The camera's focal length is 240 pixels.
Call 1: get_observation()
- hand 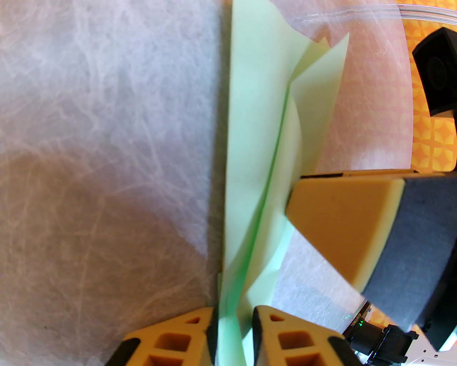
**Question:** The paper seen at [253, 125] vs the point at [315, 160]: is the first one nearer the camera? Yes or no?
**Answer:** yes

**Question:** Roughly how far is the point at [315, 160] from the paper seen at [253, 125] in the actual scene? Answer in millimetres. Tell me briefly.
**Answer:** It's about 43 millimeters.

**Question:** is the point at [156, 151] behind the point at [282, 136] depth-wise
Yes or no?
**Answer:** no

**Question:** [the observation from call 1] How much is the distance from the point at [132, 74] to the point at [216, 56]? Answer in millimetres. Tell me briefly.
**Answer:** Looks like 29 millimeters.

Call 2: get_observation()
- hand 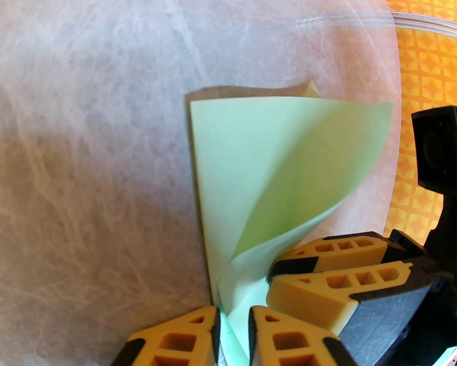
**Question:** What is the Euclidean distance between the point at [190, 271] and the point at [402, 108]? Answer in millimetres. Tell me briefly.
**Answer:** Roughly 656 millimeters.

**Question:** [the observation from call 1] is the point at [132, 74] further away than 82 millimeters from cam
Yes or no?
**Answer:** no

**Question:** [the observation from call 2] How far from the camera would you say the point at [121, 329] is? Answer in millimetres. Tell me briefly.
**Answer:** The depth is 63 millimeters.

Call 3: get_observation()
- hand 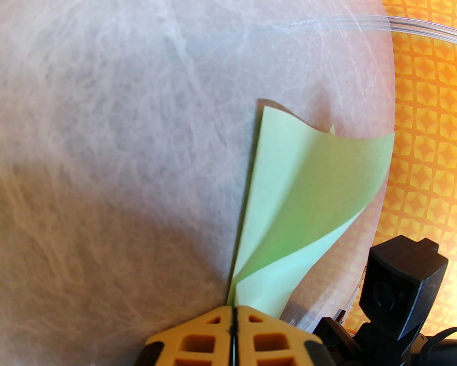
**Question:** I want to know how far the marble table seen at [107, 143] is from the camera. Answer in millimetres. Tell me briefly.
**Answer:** It's about 45 millimeters away.

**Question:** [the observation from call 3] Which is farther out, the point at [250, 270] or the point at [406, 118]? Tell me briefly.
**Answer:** Looks like the point at [406, 118].

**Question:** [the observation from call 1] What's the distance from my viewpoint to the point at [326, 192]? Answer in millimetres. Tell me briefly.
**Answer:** Looks like 73 millimeters.

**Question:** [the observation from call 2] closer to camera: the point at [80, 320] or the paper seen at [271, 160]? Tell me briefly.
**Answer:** Going with the point at [80, 320].

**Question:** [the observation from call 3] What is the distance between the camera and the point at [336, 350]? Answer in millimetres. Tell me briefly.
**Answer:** I'd estimate 122 millimeters.

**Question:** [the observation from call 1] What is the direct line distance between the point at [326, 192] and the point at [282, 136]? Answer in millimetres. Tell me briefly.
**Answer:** Estimated: 28 millimeters.

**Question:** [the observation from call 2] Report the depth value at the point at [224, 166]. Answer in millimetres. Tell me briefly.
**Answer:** It's 78 millimeters away.

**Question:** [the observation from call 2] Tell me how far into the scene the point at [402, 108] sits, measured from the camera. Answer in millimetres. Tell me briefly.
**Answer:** Approximately 460 millimeters.

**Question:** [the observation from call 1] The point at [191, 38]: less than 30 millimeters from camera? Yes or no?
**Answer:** no

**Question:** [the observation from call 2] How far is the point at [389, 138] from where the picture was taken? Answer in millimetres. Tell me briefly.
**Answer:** The camera is 305 millimeters from the point at [389, 138].

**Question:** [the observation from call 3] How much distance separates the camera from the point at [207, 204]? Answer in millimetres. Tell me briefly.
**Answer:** That's 71 millimeters.

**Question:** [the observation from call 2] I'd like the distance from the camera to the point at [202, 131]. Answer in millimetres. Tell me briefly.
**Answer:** Estimated at 69 millimeters.

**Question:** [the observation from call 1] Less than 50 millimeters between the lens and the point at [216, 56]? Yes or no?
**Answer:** no

